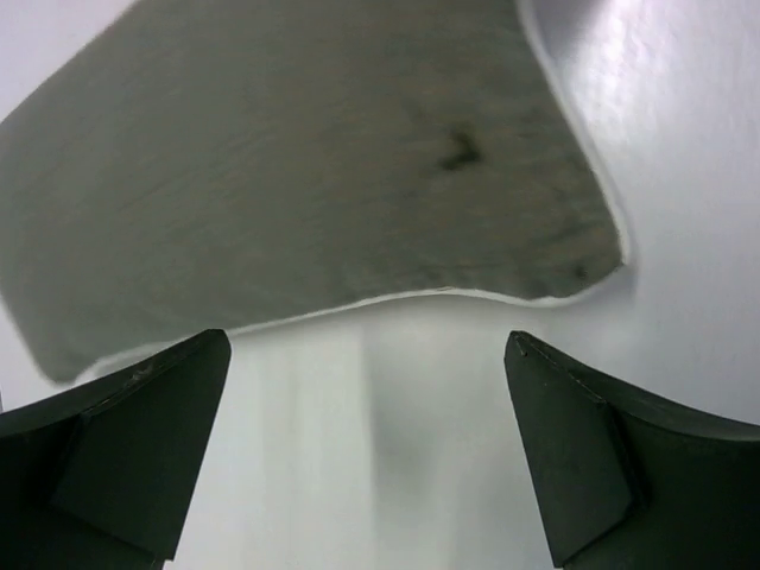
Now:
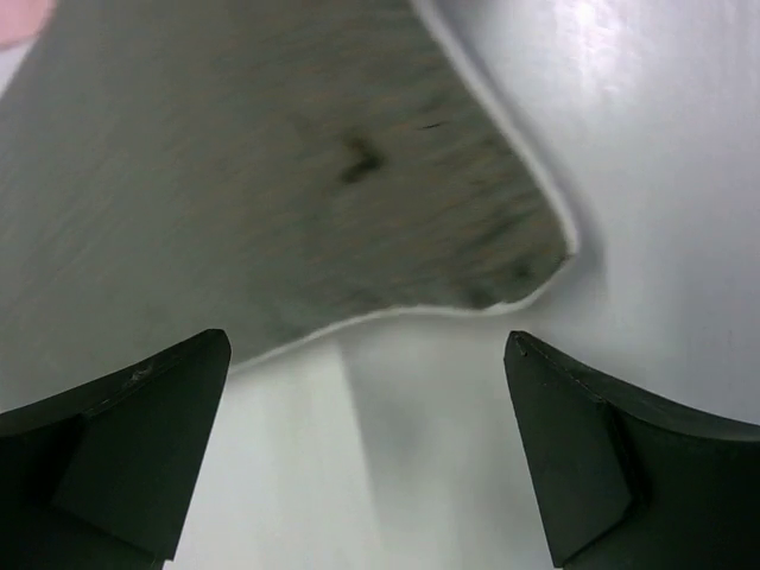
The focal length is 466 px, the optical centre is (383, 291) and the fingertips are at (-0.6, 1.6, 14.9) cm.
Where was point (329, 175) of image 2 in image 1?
[429, 160]
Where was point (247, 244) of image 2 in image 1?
[332, 208]
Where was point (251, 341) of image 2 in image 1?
[304, 298]
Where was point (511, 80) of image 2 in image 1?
[584, 107]
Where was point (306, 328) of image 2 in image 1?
[361, 294]
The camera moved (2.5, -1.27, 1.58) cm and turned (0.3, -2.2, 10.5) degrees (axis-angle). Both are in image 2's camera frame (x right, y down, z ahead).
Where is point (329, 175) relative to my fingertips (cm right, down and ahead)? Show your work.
Match in image 1: (429, 160)
Lens distortion: small
Without the rotation = (429, 160) rotated by (-0.3, 2.2, -10.5) degrees = (422, 154)
Parallax in x = 422 - 329 = 93 px
Pixels from centre = 422 - 383 = 39 px
Depth = (focal length * move right - pixels from centre * move ahead) / parallax = (466 * 2.5 - 39 * 1.58) / 93 = (1165 - 61.62) / 93 = 1103.38 / 93 = 11.9 cm
Right of the camera = (x - centre x) * depth / focal length = (329 - 383) * 11.9 / 466 = -1.4 cm
Down from the camera = (y - centre y) * depth / focal length = (175 - 291) * 11.9 / 466 = -3.0 cm
From the fingertips = (right, down, depth) - fingertips = (-1.4, -3.0, 11.9) - (-0.6, 1.6, 14.9) = (-0.8, -4.6, -3.0) cm
Between the fingers? no
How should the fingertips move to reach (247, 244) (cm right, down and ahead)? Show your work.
Match in image 1: (332, 208)
Lens distortion: small
Without the rotation = (332, 208) rotated by (-0.3, 2.2, -10.5) degrees = (336, 220)
Parallax in x = 336 - 247 = 89 px
Pixels from centre = 336 - 383 = -47 px
Depth = (focal length * move right - pixels from centre * move ahead) / parallax = (466 * 2.5 - (-47) * 1.58) / 89 = (1165 - (-74.26)) / 89 = 1239.26 / 89 = 13.9 cm
Right of the camera = (x - centre x) * depth / focal length = (247 - 383) * 13.9 / 466 = -4.1 cm
Down from the camera = (y - centre y) * depth / focal length = (244 - 291) * 13.9 / 466 = -1.4 cm
From the fingertips = (right, down, depth) - fingertips = (-4.1, -1.4, 13.9) - (-0.6, 1.6, 14.9) = (-3.5, -3.0, -1.0) cm
Between the fingers? no
